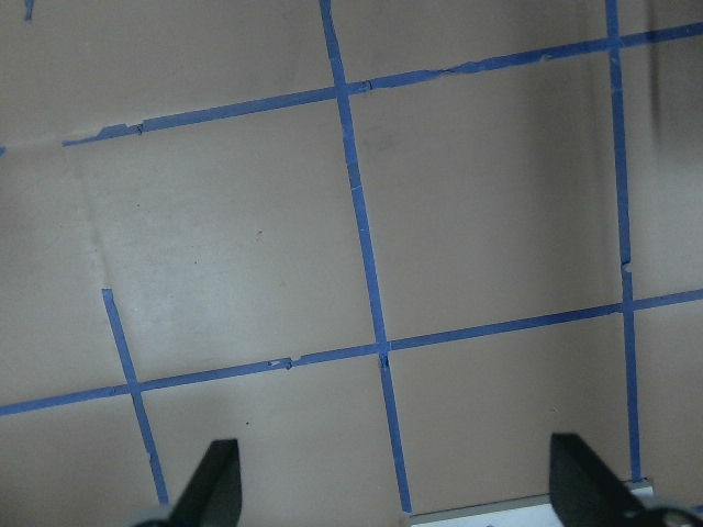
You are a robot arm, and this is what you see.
From where this photo was taken, how far away is the spot at pixel (643, 42)?
About 43.8 cm.
From where this photo was taken, how far away is the spot at pixel (436, 248)?
About 47.4 cm.
From where this photo was taken, how far away is the spot at pixel (71, 24)?
About 42.7 cm.
From where this photo was taken, how far away is the spot at pixel (31, 468)?
About 51.6 cm.
From where this photo was taken, how far away is the spot at pixel (44, 260)?
About 46.9 cm.
From where this photo was taken, how far away is the spot at pixel (160, 104)?
About 44.2 cm.
